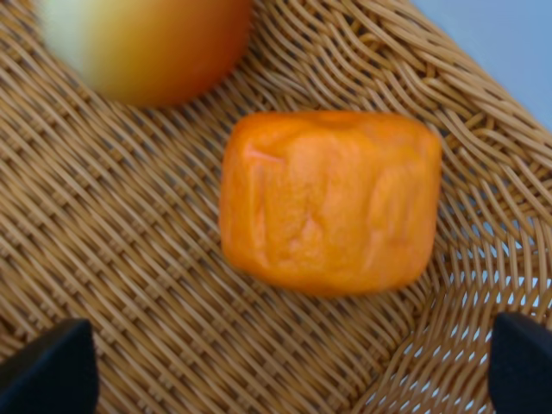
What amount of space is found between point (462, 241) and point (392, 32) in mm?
86

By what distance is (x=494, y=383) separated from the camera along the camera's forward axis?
0.386 feet

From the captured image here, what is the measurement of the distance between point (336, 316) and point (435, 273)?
4.6 cm

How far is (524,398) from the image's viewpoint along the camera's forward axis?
0.342 ft

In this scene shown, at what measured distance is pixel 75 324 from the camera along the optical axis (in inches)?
4.36

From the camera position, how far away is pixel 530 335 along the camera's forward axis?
0.337ft

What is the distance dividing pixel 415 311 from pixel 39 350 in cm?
15.9

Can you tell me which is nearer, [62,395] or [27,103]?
[62,395]

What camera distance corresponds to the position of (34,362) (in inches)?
3.75

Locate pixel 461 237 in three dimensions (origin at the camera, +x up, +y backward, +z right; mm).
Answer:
(-11, -209, 74)

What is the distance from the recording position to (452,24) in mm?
261

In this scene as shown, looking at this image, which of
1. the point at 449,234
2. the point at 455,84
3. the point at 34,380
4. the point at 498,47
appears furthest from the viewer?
the point at 498,47

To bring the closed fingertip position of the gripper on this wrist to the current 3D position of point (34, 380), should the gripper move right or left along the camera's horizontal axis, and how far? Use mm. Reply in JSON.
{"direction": "left", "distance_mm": 47}

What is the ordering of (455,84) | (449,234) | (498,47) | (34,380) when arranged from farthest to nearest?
1. (498,47)
2. (449,234)
3. (455,84)
4. (34,380)

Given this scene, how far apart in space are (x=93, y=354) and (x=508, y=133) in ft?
0.480

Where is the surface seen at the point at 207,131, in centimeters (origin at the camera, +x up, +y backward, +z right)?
(3.2, -21.0, -2.7)

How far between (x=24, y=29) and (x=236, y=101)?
85mm

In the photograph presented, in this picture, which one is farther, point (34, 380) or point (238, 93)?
point (238, 93)

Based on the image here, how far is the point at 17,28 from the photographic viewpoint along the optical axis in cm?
20.1

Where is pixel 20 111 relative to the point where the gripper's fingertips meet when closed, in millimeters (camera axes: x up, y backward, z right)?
(68, -76, -100)

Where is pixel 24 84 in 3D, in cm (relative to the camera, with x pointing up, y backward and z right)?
(4.8, -19.8, -9.4)

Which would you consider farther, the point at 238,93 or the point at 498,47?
the point at 498,47

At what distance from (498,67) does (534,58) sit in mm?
24

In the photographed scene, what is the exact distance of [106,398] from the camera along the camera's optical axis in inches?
7.37

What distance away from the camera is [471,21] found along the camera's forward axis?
264 mm

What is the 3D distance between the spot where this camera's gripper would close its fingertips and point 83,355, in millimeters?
46
